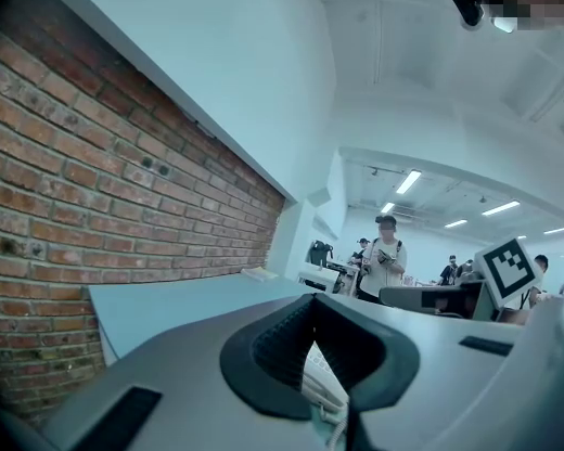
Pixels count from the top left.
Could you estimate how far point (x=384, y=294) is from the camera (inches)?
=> 6.7 inches
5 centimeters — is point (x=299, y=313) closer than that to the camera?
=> no
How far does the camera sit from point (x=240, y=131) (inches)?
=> 25.7 inches
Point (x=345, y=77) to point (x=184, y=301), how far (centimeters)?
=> 256.8 centimeters
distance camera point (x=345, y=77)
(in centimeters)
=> 147.4 centimeters
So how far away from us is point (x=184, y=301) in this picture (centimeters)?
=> 58.0 centimeters
